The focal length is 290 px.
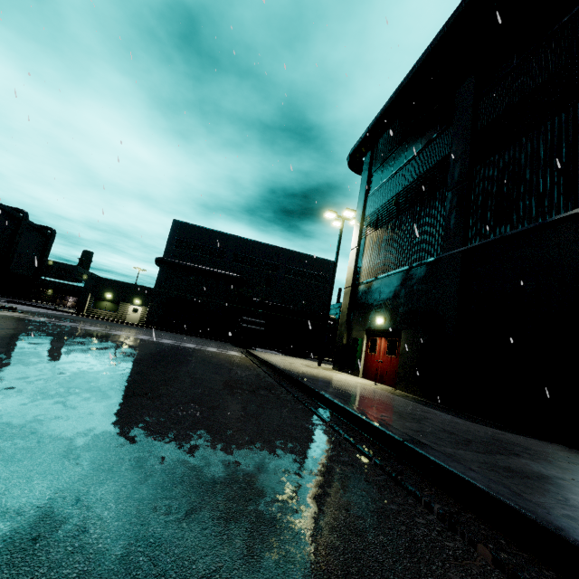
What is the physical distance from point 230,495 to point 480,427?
19.3 ft

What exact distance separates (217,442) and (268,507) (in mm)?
1221

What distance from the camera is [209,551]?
1.59 metres

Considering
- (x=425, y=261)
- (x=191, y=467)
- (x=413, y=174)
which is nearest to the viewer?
(x=191, y=467)

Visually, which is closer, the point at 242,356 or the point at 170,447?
the point at 170,447

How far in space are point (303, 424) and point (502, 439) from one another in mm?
3578

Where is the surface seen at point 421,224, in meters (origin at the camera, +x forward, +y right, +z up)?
(12.12, 5.51, 2.71)

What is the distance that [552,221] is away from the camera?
22.4 feet

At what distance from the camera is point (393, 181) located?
15.4 meters

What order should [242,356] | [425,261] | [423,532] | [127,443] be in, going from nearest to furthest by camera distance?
1. [423,532]
2. [127,443]
3. [425,261]
4. [242,356]

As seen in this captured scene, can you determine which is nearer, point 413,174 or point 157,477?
point 157,477

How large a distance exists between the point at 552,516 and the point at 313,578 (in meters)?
1.97

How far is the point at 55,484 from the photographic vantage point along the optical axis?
1916 millimetres

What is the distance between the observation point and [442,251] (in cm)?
1020

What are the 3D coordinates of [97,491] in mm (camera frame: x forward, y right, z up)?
(1923, -1277, -1343)

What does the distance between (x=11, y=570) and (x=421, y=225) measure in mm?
13349

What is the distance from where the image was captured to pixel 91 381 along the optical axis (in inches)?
188

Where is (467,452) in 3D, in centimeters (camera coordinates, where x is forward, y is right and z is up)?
(368, 226, -208)

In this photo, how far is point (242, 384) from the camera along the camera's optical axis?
725 cm

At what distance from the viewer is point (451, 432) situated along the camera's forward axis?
4.78 metres

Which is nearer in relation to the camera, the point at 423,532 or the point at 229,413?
the point at 423,532

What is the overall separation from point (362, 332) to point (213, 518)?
13.7m

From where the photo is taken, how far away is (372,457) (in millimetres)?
3484
